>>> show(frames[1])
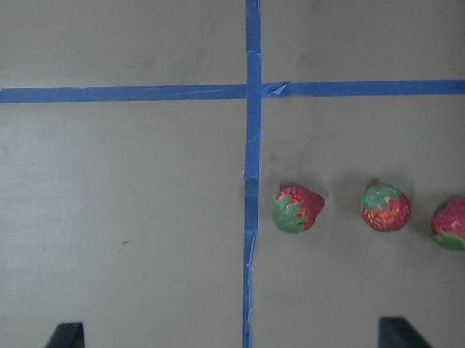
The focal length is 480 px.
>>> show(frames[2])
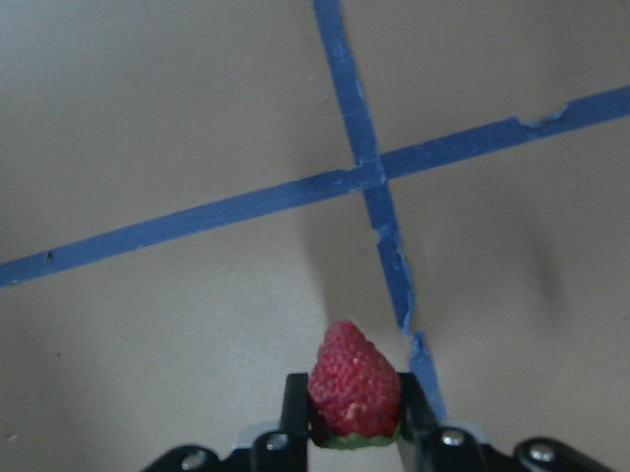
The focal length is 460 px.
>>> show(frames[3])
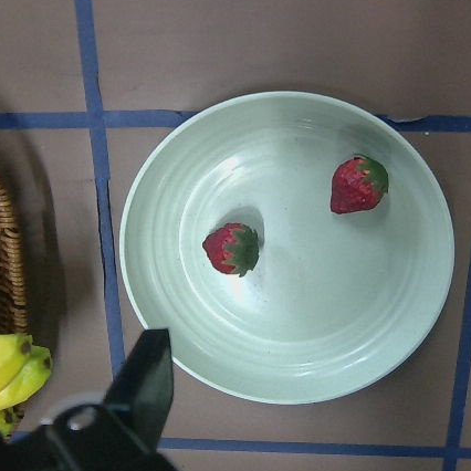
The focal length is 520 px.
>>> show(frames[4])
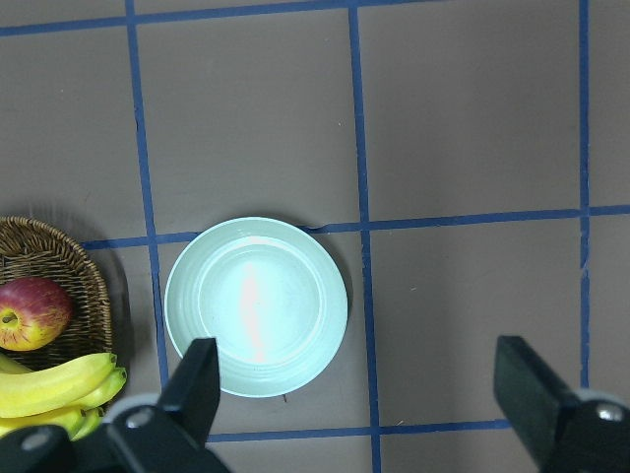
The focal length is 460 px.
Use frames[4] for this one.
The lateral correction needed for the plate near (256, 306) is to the left.
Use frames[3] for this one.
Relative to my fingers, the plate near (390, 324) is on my right.
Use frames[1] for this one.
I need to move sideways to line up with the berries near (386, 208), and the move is 11.4 centimetres right.
